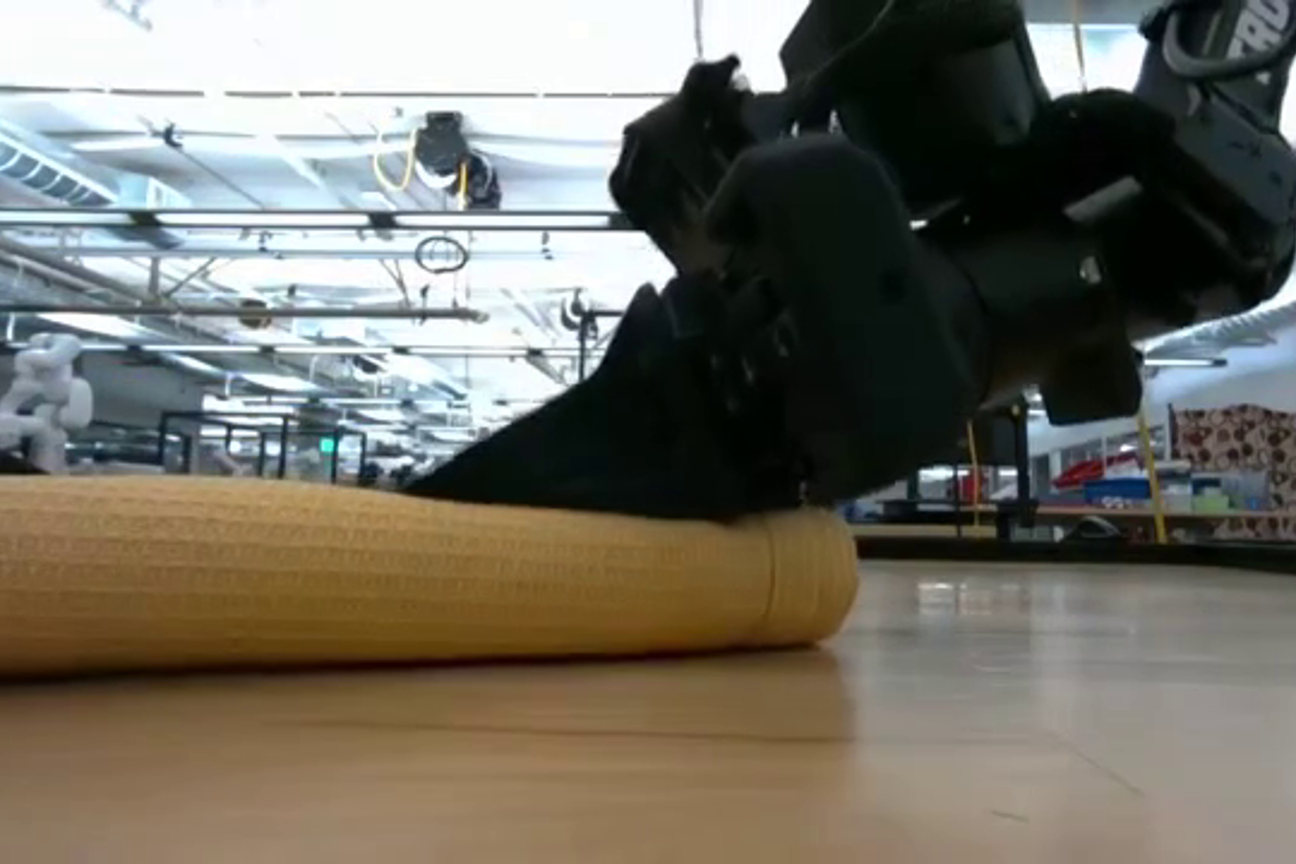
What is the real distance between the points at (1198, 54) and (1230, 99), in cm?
2.3
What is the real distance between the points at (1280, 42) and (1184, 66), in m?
0.036
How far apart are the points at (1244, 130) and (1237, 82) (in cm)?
3.0
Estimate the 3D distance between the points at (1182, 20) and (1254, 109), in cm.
4.8
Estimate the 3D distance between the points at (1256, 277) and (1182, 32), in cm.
10.5
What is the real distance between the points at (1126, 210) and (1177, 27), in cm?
10.1
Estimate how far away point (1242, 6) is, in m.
0.269
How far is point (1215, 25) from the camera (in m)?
0.267
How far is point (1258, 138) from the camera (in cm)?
24.9
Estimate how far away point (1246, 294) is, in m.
0.247
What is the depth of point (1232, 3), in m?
0.268
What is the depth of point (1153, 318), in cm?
25.9
